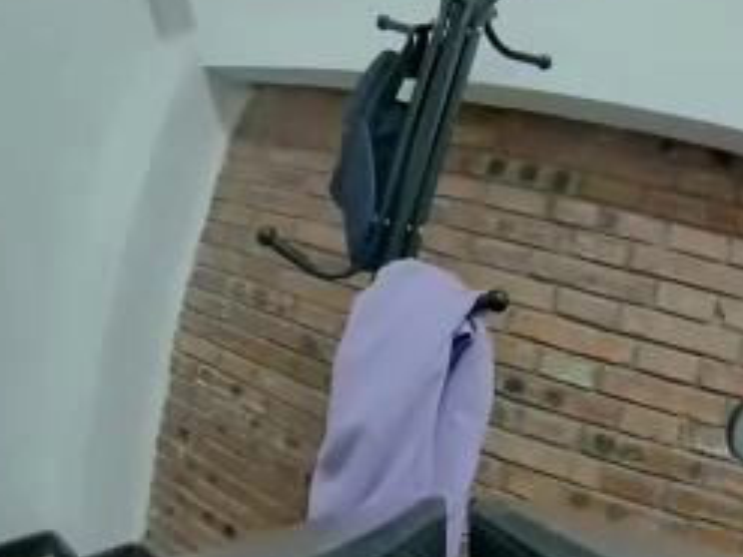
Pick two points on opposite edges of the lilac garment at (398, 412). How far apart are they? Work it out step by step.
Physical size ~ 14.7 cm
Edge pixels: (329, 398), (484, 431)
Apparent size = sqrt((484 - 329)**2 + (431 - 398)**2) = 158 px
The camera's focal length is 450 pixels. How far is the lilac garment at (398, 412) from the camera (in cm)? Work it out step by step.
Distance from the camera = focal length * physical size / apparent size = 450 * 14.7 / 158 = 41.9 cm
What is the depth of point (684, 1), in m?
0.67
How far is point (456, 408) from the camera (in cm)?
41.2
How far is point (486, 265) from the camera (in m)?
0.87
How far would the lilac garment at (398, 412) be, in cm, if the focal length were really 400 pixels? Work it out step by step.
Distance from the camera = focal length * physical size / apparent size = 400 * 14.7 / 158 = 37.2 cm
